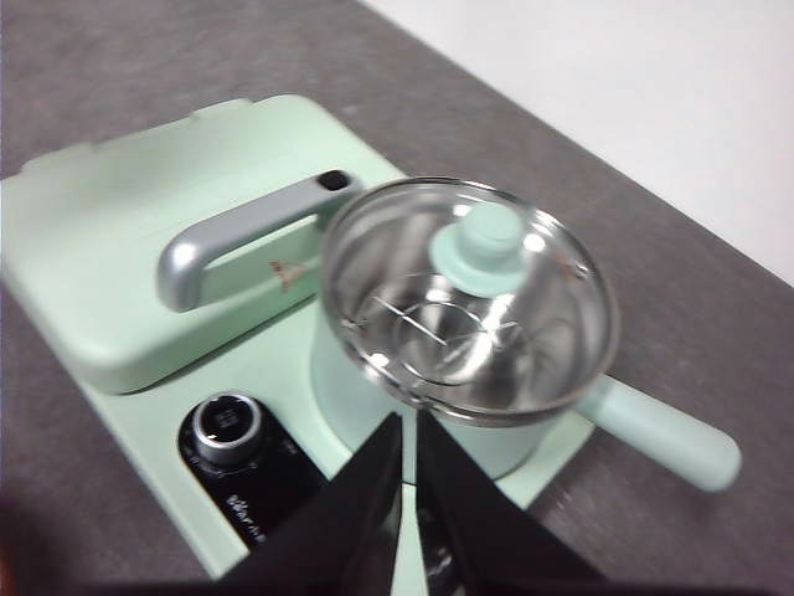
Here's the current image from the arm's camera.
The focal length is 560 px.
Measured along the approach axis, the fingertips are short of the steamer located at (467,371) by 192 mm.
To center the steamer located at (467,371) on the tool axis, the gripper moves 36 mm right and 92 mm down.
